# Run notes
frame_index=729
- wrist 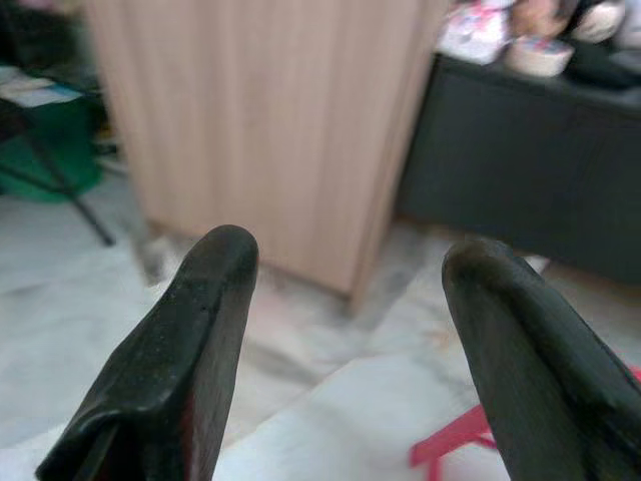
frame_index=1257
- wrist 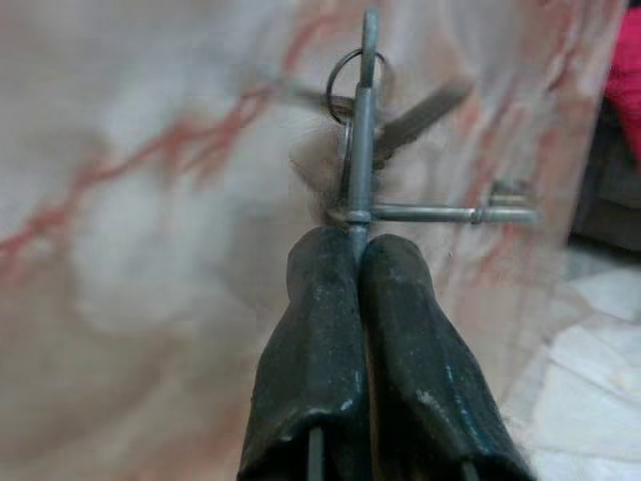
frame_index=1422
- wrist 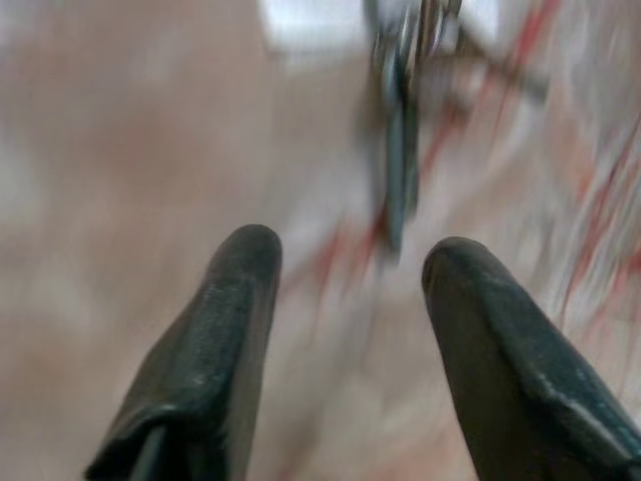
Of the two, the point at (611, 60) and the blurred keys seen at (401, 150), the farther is the point at (611, 60).
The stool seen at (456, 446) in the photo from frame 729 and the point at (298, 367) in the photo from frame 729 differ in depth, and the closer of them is the stool seen at (456, 446) in the photo from frame 729.
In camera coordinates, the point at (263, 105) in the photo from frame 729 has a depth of 71 centimeters.
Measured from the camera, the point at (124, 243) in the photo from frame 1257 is 12 centimeters away.
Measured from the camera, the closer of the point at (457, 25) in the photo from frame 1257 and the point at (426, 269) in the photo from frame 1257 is the point at (426, 269) in the photo from frame 1257.
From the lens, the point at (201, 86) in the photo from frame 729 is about 73 centimeters away.
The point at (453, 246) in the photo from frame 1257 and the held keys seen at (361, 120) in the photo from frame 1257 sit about 20 centimeters from each other.
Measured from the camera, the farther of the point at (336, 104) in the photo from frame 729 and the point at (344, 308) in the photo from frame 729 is the point at (344, 308) in the photo from frame 729.
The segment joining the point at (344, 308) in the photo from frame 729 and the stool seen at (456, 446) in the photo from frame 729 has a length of 45 centimeters.
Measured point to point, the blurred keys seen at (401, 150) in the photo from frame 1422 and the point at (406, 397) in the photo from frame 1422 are 12 centimeters apart.
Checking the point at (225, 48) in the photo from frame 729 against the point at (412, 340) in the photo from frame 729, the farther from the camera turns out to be the point at (412, 340) in the photo from frame 729.
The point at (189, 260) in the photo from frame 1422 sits 11 centimeters from the camera.
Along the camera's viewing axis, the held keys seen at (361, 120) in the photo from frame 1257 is 11 centimeters out.
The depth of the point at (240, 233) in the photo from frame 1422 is 9 centimeters.
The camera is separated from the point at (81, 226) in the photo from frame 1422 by 9 centimeters.
